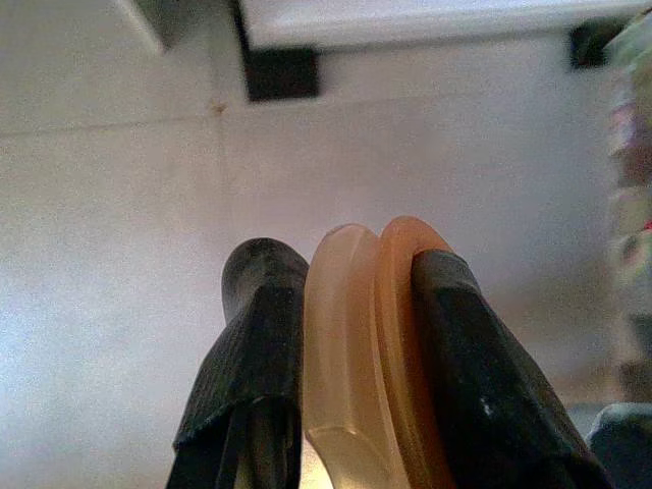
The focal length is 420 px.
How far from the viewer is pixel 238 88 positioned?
0.672 metres

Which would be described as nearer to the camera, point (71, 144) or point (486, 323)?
point (486, 323)

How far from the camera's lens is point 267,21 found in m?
0.547

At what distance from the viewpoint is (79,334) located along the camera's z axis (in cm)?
64.6

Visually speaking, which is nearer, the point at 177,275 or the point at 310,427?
the point at 310,427

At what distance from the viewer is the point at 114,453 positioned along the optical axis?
2.108ft

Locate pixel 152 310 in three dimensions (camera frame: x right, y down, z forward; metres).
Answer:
(-0.284, 0.108, 0.653)

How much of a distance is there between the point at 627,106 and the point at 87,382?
997mm

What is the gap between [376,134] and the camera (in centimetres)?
68.6

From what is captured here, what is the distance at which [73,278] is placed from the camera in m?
0.650

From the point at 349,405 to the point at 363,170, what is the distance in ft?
2.086

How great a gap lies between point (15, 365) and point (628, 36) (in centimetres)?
112.2

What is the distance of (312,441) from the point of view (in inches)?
2.63

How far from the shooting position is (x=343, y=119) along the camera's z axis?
681 millimetres

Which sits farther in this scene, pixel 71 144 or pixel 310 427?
pixel 71 144

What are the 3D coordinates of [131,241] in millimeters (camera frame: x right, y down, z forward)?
(-321, 0, 662)

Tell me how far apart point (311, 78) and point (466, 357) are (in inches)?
26.53
